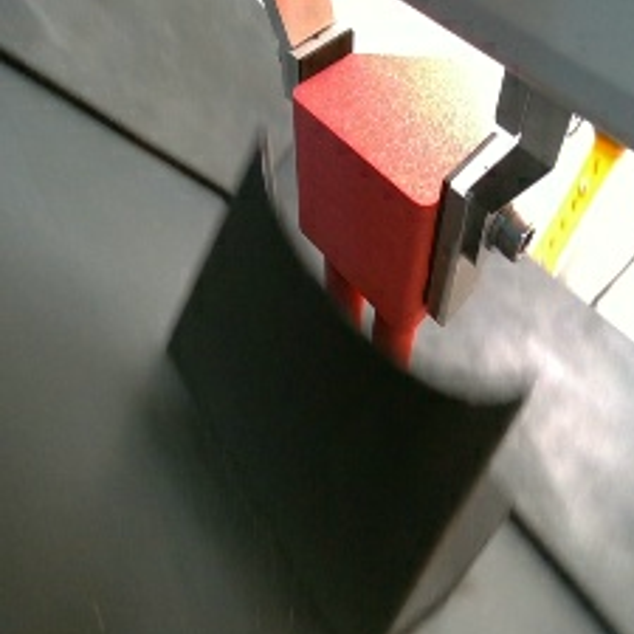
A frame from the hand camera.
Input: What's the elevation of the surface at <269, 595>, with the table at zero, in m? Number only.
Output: 0.000
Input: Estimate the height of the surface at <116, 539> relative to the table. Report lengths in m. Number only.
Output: 0.000
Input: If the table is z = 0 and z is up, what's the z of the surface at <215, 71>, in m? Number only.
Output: 0.080
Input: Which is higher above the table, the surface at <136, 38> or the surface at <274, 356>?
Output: surface at <136, 38>
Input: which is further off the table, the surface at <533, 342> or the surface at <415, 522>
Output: surface at <533, 342>
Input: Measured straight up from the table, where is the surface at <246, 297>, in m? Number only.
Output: 0.036
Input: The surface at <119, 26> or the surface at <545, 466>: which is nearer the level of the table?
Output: surface at <545, 466>
